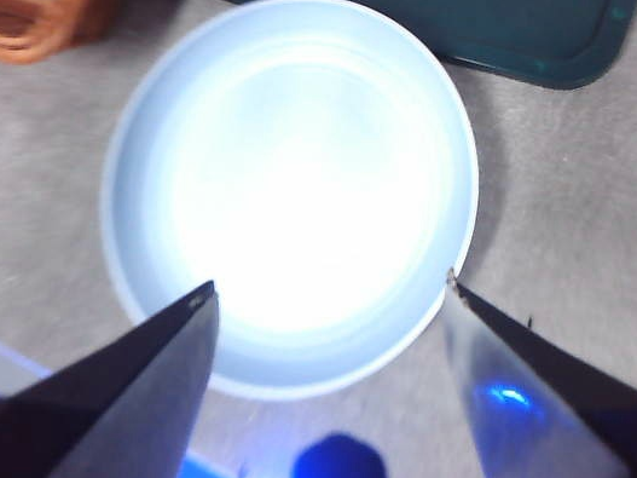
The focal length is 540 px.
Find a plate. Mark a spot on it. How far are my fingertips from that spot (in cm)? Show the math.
Where the fingertips would meet: at (335, 320), depth ≈ 12.3 cm
Plate: at (293, 157), depth ≈ 30.0 cm
Ahead = object depth − fingertip depth = 30.0 − 12.3 = 17.7 cm
Right of the fingertips ≈ -2.2 cm
Down from the fingertips ≈ -4.7 cm
Straight-line distance = √(ahead² + right² + down²) = √(17.7² + (-2.2)² + (-4.7)²) = 18.4 cm
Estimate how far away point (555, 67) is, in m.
0.262
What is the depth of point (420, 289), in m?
0.269
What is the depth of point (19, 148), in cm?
35.5
